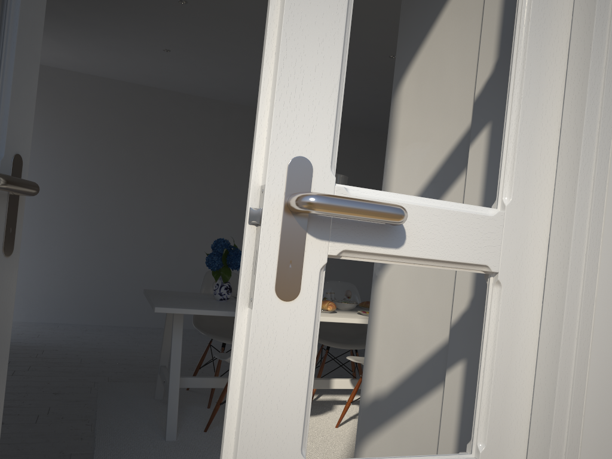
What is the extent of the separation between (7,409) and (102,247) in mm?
2924

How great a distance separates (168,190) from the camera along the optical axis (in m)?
5.76

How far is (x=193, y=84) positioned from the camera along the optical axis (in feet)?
17.8

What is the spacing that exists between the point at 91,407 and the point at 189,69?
10.7ft

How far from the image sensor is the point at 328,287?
3.92 m

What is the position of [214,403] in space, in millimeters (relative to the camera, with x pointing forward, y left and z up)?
(3252, 560, -943)

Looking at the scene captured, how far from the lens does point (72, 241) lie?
5437 mm

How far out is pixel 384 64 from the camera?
169 inches

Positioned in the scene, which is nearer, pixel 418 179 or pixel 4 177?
pixel 4 177

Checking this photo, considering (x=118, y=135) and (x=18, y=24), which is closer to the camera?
(x=18, y=24)

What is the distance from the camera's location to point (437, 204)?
0.90 metres

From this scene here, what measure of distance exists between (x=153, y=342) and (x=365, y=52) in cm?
316

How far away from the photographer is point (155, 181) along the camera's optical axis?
5706mm

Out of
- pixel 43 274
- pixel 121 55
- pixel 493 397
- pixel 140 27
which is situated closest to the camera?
pixel 493 397

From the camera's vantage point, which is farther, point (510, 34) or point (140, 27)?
point (140, 27)

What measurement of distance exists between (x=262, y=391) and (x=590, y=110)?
737mm

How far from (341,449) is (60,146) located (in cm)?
431

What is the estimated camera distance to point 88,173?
5.47 metres

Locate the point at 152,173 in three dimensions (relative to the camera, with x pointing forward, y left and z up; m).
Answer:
(5.69, 1.65, 0.82)

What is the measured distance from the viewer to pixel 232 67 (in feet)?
15.6

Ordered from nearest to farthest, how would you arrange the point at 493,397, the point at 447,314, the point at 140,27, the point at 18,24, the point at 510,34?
the point at 493,397 → the point at 18,24 → the point at 510,34 → the point at 447,314 → the point at 140,27

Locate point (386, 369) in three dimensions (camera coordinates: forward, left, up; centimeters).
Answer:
(167, -25, -38)

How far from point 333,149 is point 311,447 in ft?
7.21
